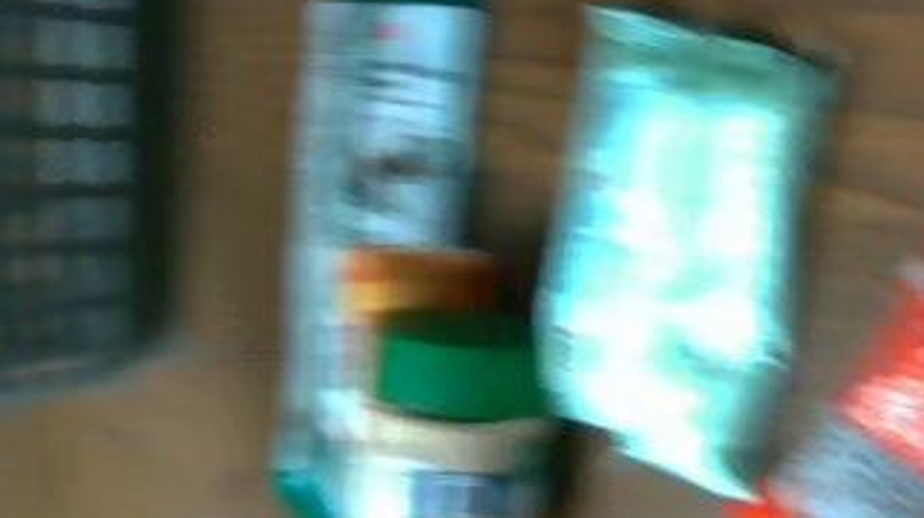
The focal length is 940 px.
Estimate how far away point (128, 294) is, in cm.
62.3
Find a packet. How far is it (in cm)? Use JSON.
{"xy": [703, 105], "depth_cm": 24.8}
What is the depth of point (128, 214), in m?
0.612
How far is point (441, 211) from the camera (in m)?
0.380
